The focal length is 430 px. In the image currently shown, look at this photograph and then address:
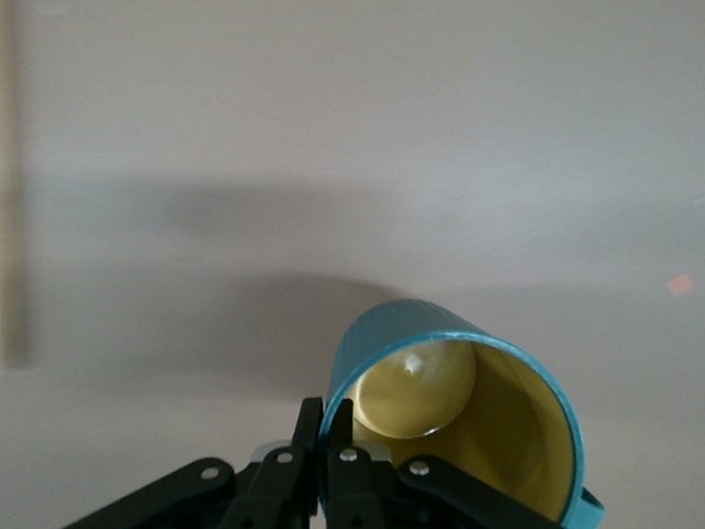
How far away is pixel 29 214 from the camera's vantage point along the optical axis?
257 millimetres

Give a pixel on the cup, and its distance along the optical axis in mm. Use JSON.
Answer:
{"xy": [518, 431], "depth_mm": 178}

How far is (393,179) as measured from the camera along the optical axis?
0.253 m

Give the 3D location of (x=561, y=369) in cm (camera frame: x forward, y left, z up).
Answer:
(26.8, -13.0, -6.6)

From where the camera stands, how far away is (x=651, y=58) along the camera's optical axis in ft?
0.798

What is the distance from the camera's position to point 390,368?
0.216 metres

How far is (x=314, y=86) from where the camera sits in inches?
9.72

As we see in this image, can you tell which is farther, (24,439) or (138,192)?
(24,439)

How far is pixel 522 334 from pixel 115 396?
0.861ft

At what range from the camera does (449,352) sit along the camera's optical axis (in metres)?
0.217

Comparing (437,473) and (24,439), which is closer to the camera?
(437,473)

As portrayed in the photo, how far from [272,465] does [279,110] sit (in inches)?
7.84

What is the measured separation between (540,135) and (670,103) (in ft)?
0.253

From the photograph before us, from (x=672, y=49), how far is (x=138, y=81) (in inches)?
12.17

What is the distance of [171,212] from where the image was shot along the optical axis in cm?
25.7

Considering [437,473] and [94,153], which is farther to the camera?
[94,153]

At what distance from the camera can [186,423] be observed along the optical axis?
0.901 ft

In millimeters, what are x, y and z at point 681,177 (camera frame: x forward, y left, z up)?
(252, -195, 53)
